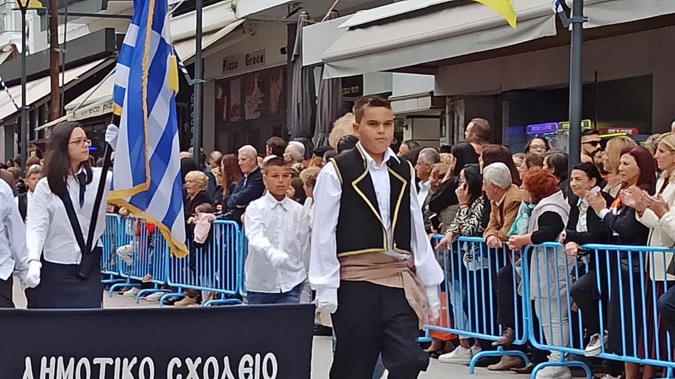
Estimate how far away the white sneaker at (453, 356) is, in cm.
1339.1
